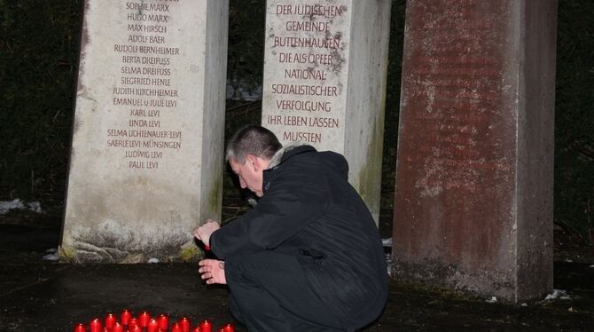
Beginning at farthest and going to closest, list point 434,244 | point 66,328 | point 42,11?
point 42,11
point 434,244
point 66,328

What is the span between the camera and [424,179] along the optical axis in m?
6.52

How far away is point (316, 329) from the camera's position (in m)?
4.14

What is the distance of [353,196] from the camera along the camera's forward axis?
4211mm

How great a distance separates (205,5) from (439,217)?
102 inches

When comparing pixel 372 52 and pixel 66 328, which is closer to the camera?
pixel 66 328

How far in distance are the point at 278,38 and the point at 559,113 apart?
2.78 metres

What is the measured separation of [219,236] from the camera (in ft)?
13.6

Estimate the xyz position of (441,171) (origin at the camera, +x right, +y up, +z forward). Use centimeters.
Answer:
(105, -4, 644)

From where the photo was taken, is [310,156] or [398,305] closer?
[310,156]

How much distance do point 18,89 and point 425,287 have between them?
4.96 meters

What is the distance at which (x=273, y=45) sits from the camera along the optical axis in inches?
281

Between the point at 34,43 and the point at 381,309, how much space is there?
6132 mm

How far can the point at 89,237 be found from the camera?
291 inches

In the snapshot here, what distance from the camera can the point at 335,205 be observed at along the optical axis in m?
4.09

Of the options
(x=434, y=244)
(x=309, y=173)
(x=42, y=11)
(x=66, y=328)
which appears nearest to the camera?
(x=309, y=173)

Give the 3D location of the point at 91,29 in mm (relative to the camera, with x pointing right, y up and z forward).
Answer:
(-1695, 1124, 7309)

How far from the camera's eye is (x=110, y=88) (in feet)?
24.1

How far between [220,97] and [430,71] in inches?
82.9

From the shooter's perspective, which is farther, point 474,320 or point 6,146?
point 6,146

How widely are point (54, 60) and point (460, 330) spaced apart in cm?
543

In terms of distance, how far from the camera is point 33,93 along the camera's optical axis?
9.20 m

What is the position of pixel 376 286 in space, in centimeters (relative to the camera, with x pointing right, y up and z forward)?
(37, -56, 410)
